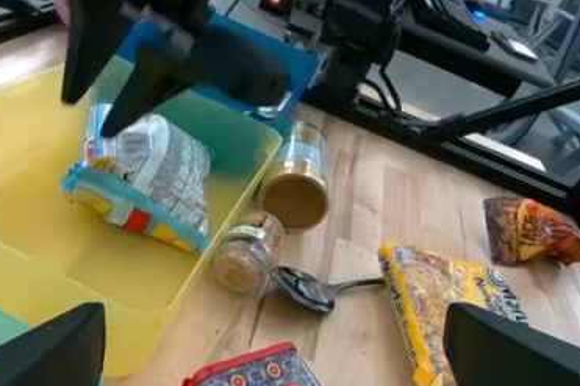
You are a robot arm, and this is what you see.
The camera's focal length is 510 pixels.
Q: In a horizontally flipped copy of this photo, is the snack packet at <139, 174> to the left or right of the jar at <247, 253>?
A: right
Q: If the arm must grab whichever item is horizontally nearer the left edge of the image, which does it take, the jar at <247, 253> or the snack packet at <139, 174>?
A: the snack packet
